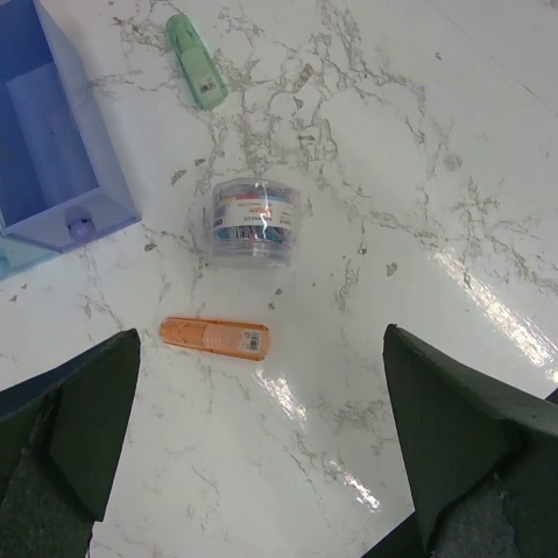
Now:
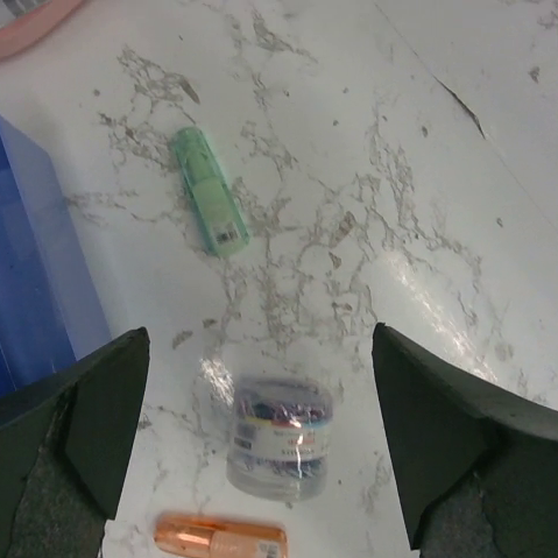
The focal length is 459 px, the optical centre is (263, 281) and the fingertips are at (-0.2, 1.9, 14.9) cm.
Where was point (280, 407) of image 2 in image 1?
[242, 187]
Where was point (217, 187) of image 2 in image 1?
[199, 53]
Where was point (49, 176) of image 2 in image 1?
[76, 60]
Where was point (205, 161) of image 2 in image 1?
[190, 36]
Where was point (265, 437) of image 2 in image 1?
[231, 210]
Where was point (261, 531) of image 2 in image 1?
[246, 325]
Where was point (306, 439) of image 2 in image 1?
[264, 209]
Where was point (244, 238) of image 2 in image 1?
[221, 88]
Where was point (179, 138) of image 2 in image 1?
[170, 22]
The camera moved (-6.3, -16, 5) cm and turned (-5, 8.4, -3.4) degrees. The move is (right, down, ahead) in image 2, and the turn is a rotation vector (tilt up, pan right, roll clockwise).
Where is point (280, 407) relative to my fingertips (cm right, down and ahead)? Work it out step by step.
In image 1: (242, 187)
Lens distortion: small
Corrected for the turn = (242, 187) rotated by (5, -8.4, 3.4) degrees = (179, 139)
Parallax in y = 139 - 407 = -268 px
Pixels from centre = 139 - 281 = -142 px
Depth = (focal length * move down - pixels from centre * move ahead) / parallax = (459 * (-16) - (-142) * 5) / (-268) = (-7344 - (-710)) / (-268) = -6634 / (-268) = 24.8 cm
Right of the camera = (x - centre x) * depth / focal length = (280 - 263) * 24.8 / 459 = 0.9 cm
Down from the camera = (y - centre y) * depth / focal length = (407 - 281) * 24.8 / 459 = 6.8 cm
From the fingertips = (right, down, depth) - fingertips = (0.9, 6.8, 24.8) - (-0.2, 1.9, 14.9) = (1.1, 4.9, 9.9) cm
If I closed now, would that point be between the fingertips? no
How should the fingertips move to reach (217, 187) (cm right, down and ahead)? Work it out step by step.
In image 1: (199, 53)
Lens distortion: small
Corrected for the turn = (199, 53) rotated by (5, -8.4, 3.4) degrees = (140, -13)
Parallax in y = -13 - 187 = -200 px
Pixels from centre = -13 - 281 = -294 px
Depth = (focal length * move down - pixels from centre * move ahead) / parallax = (459 * (-16) - (-294) * 5) / (-200) = (-7344 - (-1470)) / (-200) = -5874 / (-200) = 29.4 cm
Right of the camera = (x - centre x) * depth / focal length = (217 - 263) * 29.4 / 459 = -2.9 cm
Down from the camera = (y - centre y) * depth / focal length = (187 - 281) * 29.4 / 459 = -6.0 cm
From the fingertips = (right, down, depth) - fingertips = (-2.9, -6.0, 29.4) - (-0.2, 1.9, 14.9) = (-2.7, -7.9, 14.5) cm
If I closed now, would that point be between the fingertips? no
